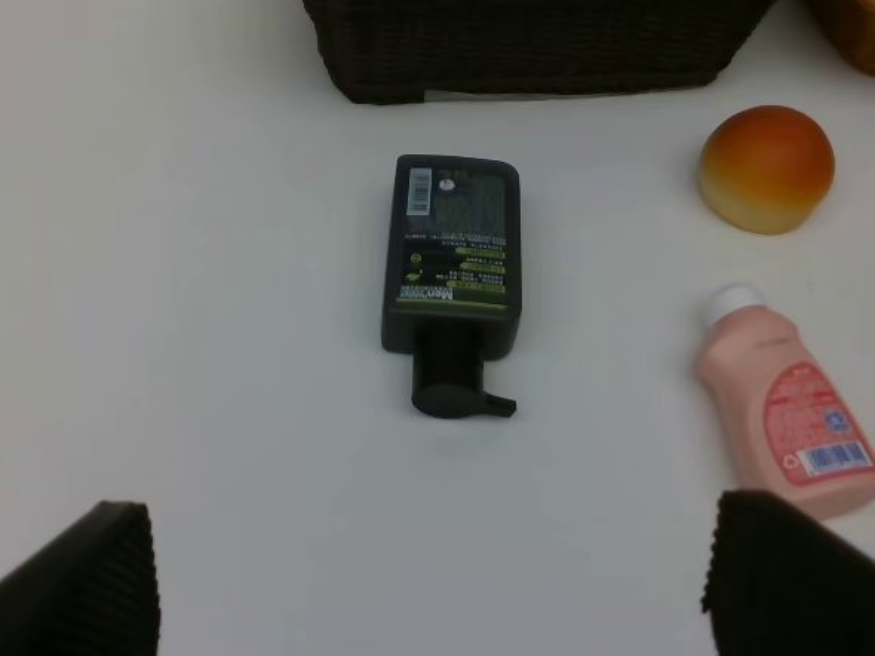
Is the pink bottle left or right of the robot hand? right
What's the distance from the claw tips to the dark basket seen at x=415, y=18? In centimetres, please. Round it. around 39 centimetres
Tool tip moves 33 centimetres along its heading. Still short of the pink bottle afterwards? no
